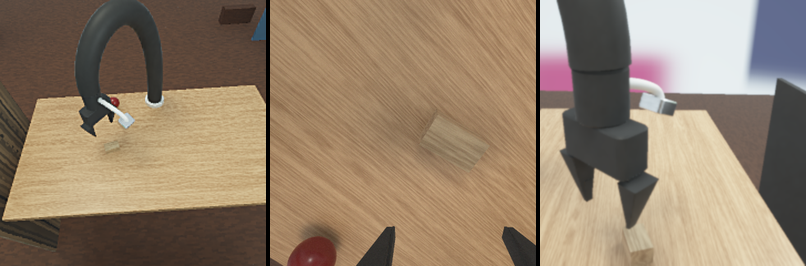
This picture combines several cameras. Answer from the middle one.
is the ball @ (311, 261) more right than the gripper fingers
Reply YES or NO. NO.
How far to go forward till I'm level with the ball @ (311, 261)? 46mm.
